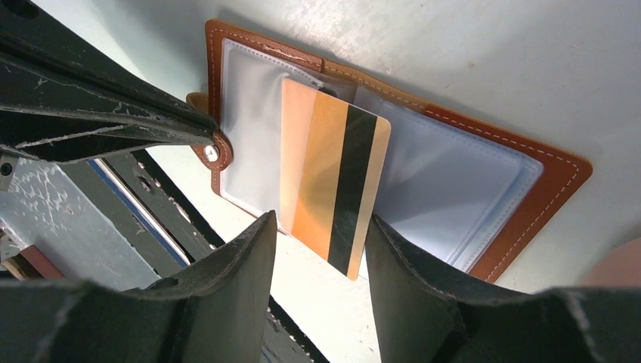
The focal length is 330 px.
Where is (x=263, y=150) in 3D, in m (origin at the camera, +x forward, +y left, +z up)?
(0.162, 0.030, 0.016)

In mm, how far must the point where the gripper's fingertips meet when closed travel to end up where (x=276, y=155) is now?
38

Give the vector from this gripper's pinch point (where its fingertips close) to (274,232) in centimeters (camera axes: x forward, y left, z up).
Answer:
(-0.7, 2.0, -0.5)

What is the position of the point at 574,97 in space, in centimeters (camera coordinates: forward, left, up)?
(9.9, -7.8, 2.6)

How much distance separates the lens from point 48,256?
515mm

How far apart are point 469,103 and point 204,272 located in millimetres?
101

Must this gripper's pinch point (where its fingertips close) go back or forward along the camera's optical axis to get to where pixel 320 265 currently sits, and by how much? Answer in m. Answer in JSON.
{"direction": "forward", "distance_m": 0.054}

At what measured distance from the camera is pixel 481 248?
0.467 feet

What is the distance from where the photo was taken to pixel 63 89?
0.381ft

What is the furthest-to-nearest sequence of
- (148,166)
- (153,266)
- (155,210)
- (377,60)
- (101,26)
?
1. (153,266)
2. (155,210)
3. (148,166)
4. (101,26)
5. (377,60)

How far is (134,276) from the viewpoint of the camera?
0.368 meters

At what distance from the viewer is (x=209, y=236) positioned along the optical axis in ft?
0.819

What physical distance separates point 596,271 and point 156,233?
0.982ft

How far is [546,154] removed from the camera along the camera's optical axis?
0.364 feet

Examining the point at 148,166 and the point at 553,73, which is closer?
the point at 553,73

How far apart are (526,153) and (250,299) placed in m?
0.104

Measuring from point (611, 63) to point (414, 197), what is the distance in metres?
0.079

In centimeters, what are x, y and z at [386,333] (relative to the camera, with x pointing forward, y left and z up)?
(9.9, -1.9, -4.6)

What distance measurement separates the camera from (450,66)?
0.365 ft

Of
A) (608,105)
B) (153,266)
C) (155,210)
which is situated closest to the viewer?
(608,105)

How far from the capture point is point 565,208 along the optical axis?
0.117 metres

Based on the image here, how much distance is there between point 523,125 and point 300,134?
0.084 m

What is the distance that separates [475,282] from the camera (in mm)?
73

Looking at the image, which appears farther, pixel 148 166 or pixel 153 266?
pixel 153 266

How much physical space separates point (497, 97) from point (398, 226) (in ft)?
0.239

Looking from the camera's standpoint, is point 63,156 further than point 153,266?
No

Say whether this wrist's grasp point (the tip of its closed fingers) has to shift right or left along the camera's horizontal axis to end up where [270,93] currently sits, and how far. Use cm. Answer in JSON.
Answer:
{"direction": "left", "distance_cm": 2.2}
